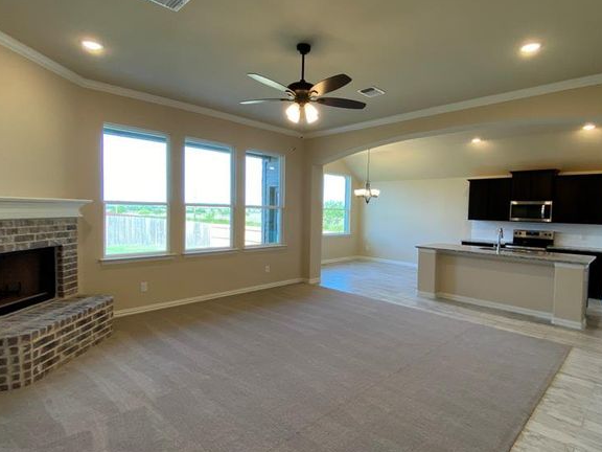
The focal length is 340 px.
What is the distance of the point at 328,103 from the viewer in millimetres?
3289

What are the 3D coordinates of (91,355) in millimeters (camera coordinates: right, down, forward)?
(-2065, 1287, 3598)

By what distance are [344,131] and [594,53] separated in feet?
12.4

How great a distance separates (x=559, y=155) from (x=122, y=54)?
757 cm

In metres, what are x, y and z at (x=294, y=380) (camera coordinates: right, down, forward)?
(-0.04, 1.35, 3.01)

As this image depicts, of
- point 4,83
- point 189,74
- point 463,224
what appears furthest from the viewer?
point 463,224

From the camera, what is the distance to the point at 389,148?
8.25 metres

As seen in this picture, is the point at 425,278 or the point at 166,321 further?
the point at 425,278

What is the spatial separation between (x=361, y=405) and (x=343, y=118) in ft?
14.6

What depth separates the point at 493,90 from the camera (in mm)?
4056

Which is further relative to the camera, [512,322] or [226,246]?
[226,246]

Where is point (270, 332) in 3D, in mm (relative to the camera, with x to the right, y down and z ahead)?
(-350, 1280, 4163)

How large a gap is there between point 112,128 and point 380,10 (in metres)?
3.86

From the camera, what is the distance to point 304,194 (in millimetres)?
7072

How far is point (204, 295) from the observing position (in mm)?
5662

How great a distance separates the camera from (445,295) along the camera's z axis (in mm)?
5798

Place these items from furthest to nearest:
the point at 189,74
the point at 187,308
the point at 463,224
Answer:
the point at 463,224
the point at 187,308
the point at 189,74

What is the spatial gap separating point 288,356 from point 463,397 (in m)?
1.65

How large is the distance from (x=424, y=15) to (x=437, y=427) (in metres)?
3.06

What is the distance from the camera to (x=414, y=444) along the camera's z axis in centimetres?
217

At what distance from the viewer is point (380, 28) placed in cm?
281

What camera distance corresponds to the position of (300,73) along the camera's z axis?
3932 millimetres

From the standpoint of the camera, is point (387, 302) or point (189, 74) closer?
point (189, 74)
